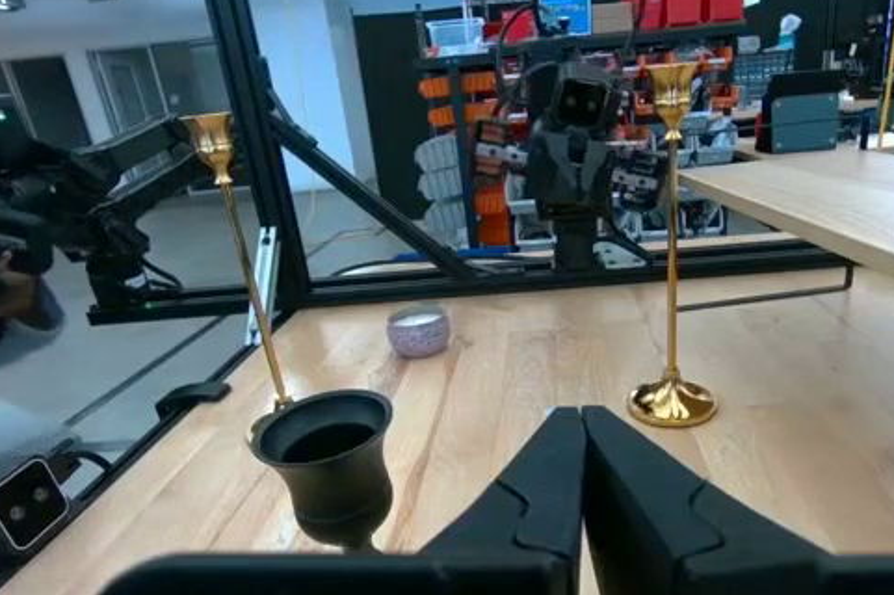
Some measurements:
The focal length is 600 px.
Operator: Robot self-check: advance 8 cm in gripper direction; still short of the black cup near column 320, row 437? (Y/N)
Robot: N
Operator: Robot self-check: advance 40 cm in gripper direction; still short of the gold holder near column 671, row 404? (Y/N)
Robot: N
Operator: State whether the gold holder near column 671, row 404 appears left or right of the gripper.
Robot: right
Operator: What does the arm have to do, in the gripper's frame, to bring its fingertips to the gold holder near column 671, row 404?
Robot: 10.2 cm right, then 15.5 cm down, then 30.1 cm forward
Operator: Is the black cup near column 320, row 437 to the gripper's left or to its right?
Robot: left
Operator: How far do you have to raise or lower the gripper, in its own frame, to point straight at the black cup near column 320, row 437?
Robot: 2.1 cm down
